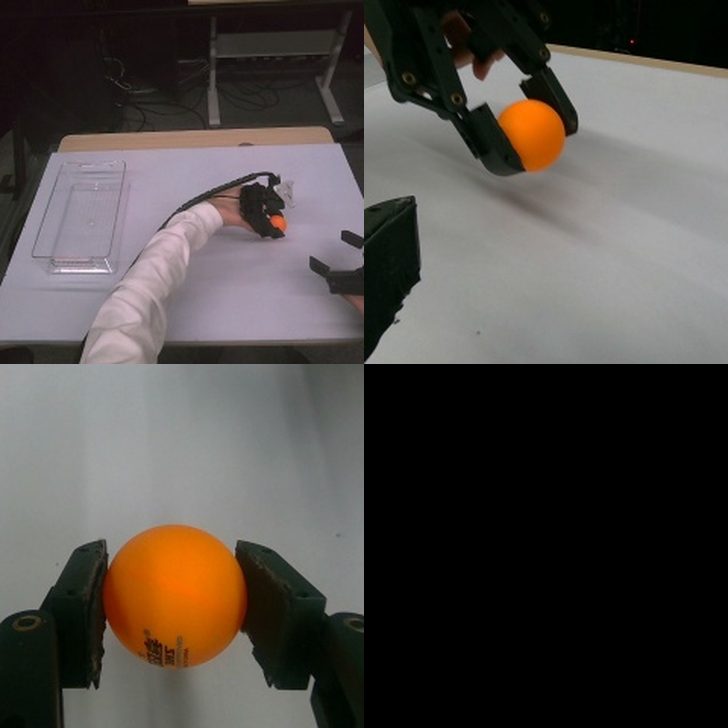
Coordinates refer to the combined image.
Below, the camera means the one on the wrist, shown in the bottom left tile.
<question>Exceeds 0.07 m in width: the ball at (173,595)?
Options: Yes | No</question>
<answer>No</answer>
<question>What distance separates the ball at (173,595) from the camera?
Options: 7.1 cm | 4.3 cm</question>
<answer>7.1 cm</answer>
